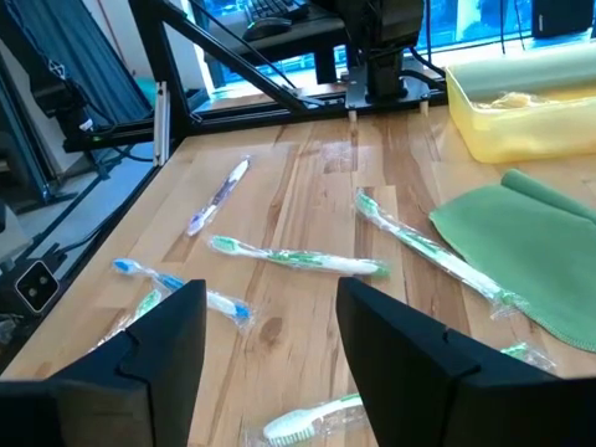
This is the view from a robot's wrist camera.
How should I move, left or right, to get my gripper in line with the toothbrush near (302, 260)? Format: JSON
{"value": "right"}

Determine if the end effector, advanced 40 centimeters along its pointing direction, would still be short of the toothbrush near (302, 260). Format: JSON
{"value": false}

